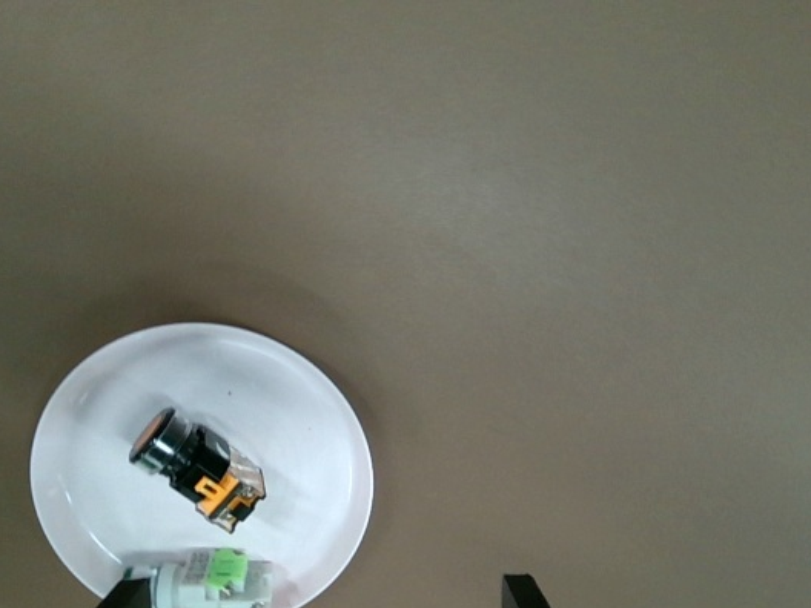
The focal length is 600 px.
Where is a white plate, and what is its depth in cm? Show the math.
Position in the image: (108, 515)
Edge pixels: (34, 437), (371, 497)
Size in pixels = sqrt((371 - 34)^2 + (497 - 437)^2) = 342 px
Physical size: about 18.4 cm
Distance = focal length * physical size / size in pixels = 600 * 18.4 / 342 = 32.3 cm
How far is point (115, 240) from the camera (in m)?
0.30
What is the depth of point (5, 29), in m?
0.27
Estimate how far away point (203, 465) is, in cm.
29.8
